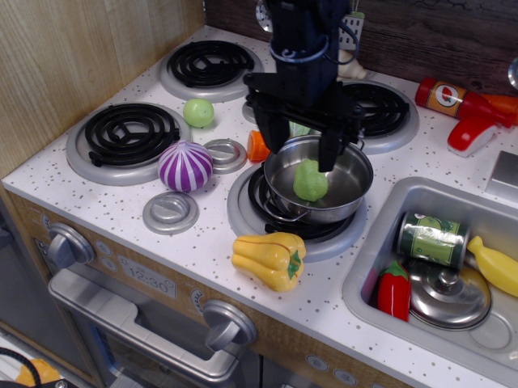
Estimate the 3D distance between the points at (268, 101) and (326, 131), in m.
0.058
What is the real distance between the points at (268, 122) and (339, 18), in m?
0.107
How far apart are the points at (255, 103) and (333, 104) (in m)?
0.066
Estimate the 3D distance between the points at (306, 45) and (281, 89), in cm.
5.0
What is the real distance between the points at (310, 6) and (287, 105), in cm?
8.2
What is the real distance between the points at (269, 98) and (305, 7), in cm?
10.0
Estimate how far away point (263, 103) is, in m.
0.393
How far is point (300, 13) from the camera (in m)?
0.303
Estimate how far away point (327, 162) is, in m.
0.392
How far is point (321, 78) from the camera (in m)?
0.359
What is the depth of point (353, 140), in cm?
37.0
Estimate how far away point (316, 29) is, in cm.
31.9
